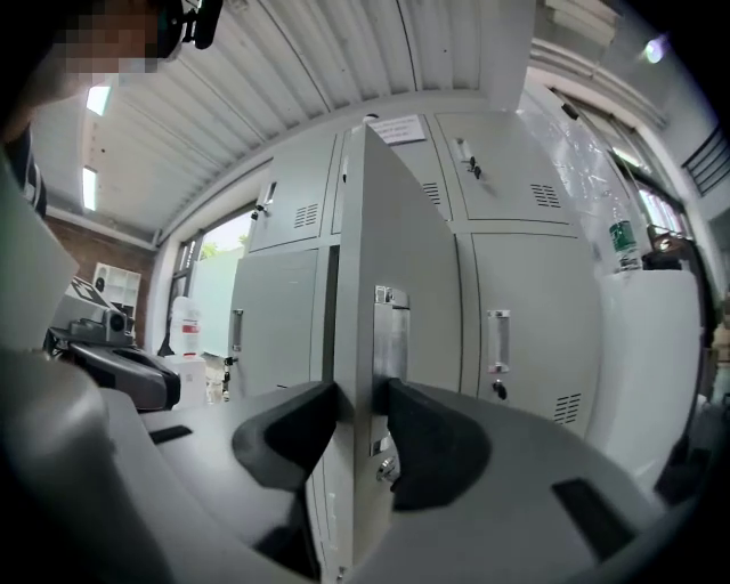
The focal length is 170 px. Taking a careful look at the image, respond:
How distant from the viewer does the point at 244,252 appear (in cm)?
46.9

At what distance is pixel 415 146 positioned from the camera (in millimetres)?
354

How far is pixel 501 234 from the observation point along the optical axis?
0.27 metres

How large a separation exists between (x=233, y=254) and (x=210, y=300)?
2.088 feet

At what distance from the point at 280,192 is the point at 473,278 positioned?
58.5 cm

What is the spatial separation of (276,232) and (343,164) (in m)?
0.27

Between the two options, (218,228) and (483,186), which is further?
(218,228)

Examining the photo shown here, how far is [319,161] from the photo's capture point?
1.458 feet

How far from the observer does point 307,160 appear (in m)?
0.47

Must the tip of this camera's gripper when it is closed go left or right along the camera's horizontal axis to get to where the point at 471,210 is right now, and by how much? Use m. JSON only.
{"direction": "right", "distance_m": 0.221}

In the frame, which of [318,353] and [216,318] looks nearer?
[318,353]

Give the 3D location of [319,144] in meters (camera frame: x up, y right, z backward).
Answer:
(0.513, -0.150, -0.467)

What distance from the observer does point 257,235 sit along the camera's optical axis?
1.522ft

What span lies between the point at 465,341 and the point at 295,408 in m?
0.28

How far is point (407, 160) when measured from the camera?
0.35 meters

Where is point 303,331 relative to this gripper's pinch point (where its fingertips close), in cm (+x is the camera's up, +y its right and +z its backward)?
(-2.5, -12.0, -24.4)

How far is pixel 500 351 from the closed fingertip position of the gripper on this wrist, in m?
0.27

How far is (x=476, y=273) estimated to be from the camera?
27.1 centimetres

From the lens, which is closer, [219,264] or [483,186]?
[483,186]

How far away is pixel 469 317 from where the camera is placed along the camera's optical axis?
26.1 centimetres

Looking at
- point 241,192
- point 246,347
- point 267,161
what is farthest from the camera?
point 241,192

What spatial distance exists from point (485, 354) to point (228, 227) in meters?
2.75

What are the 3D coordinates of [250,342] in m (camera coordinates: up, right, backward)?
(-0.118, -0.280, -0.372)

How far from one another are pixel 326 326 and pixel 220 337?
6.216 ft

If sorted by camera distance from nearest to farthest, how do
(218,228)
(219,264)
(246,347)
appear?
(246,347) < (219,264) < (218,228)

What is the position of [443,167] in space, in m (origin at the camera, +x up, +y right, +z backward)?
(0.294, 0.182, -0.322)

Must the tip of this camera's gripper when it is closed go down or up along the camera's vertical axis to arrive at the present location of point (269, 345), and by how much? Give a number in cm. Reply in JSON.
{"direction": "down", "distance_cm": 6.3}
